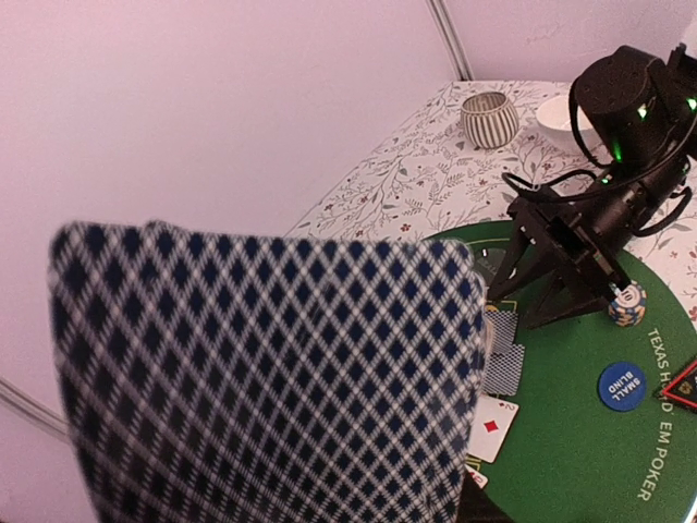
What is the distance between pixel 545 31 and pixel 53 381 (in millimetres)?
1176

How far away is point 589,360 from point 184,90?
0.647 metres

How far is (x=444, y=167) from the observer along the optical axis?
614 millimetres

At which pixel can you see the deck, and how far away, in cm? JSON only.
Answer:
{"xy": [263, 372], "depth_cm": 5.0}

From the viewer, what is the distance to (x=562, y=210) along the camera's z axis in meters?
0.252

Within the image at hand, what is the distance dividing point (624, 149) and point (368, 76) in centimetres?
61.7

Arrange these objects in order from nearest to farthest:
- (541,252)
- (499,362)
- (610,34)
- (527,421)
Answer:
(541,252)
(527,421)
(499,362)
(610,34)

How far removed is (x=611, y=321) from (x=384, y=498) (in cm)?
36.1

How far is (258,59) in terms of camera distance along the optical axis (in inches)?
22.39

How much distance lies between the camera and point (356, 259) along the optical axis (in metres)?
0.052

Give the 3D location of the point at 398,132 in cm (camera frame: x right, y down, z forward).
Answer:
(11.5, -27.5, 78.3)

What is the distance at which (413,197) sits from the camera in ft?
1.956

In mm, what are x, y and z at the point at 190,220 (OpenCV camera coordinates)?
(-259, -61, 579)

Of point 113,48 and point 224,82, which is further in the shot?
point 224,82

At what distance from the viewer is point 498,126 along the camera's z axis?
21.31 inches

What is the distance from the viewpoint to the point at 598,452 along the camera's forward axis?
0.234 meters

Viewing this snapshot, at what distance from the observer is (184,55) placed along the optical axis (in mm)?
493

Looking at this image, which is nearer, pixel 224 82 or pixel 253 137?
pixel 224 82
